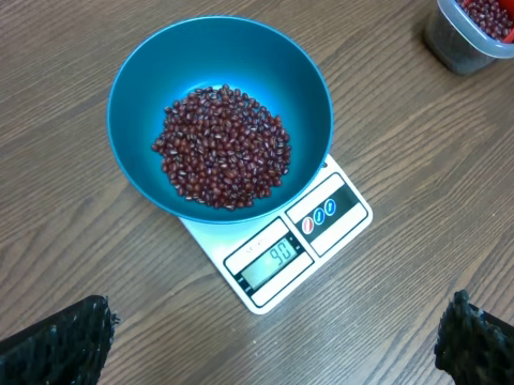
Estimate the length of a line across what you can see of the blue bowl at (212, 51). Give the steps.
Physical size ≈ 16.7 cm
Edge pixels: (107, 119), (332, 119)
Size in pixels = 332 - 107 = 225 px
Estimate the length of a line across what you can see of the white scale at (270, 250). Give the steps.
Physical size ≈ 15.1 cm
Edge pixels: (218, 270), (345, 174)
Size in pixels = sqrt((345 - 218)^2 + (270 - 174)^2) = 159 px
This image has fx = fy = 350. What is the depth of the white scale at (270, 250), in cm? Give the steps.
Depth = focal length * physical size / size in pixels = 350 * 15.1 / 159 = 33.2 cm
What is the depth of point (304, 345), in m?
0.324
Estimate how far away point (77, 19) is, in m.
0.374
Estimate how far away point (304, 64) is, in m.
0.283
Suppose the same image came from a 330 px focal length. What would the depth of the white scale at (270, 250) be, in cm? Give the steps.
Depth = focal length * physical size / size in pixels = 330 * 15.1 / 159 = 31.3 cm
